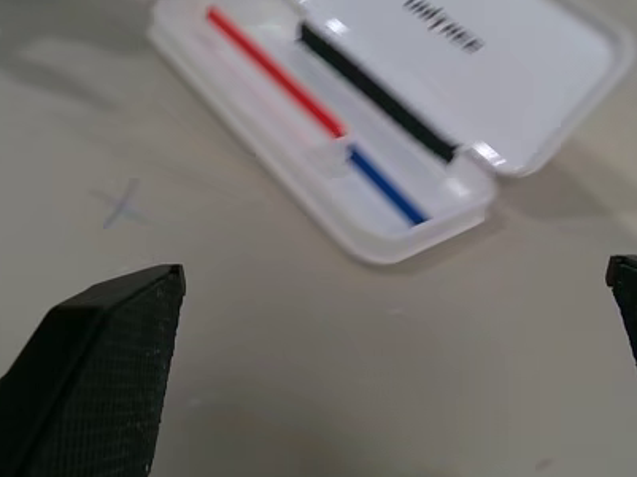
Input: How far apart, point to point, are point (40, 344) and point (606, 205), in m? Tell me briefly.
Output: It comes to 0.316 meters.
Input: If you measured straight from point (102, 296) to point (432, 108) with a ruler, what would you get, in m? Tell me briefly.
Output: Close to 0.278 meters.
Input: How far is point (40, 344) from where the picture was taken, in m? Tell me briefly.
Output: Its depth is about 0.070 meters.
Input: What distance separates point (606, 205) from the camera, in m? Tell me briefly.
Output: Roughly 0.326 meters.
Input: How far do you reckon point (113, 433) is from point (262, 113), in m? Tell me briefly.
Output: Close to 0.256 meters.
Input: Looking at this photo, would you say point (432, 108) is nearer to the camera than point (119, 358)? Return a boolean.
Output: false
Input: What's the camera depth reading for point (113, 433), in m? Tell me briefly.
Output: I'd estimate 0.074 meters.
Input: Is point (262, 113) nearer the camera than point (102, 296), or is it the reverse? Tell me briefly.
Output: Point (102, 296), by the look of it.
